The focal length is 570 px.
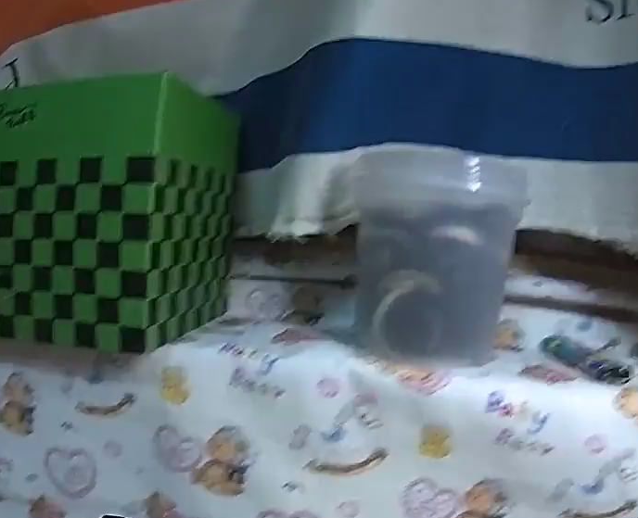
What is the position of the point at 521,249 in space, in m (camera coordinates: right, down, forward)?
(0.147, -0.009, 0.399)

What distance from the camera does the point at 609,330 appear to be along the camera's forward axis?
0.341 meters

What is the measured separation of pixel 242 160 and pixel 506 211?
0.182 metres

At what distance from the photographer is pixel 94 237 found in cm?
25.5

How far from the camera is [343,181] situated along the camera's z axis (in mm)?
316

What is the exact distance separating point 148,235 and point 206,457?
114 millimetres

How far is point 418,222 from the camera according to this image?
0.274 metres

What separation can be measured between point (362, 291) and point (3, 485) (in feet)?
0.820

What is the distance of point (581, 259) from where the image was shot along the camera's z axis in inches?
15.28

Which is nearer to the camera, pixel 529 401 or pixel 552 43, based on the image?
pixel 529 401

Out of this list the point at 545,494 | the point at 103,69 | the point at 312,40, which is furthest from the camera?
the point at 103,69

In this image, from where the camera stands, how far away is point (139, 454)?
0.915 ft

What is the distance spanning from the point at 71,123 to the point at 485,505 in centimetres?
27.6

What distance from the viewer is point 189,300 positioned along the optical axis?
30.8 centimetres

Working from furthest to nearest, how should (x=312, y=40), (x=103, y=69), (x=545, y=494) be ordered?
(x=103, y=69) > (x=312, y=40) > (x=545, y=494)

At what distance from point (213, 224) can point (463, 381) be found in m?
0.173

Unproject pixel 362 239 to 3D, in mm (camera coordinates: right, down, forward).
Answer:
(22, -10, 298)

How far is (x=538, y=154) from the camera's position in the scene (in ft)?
1.104

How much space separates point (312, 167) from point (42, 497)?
0.248 m

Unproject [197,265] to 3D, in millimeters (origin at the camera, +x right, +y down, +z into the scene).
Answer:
(-69, 2, 319)

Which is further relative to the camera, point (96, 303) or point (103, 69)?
point (103, 69)

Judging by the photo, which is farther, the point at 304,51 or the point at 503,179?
the point at 304,51

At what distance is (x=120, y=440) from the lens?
28.1cm
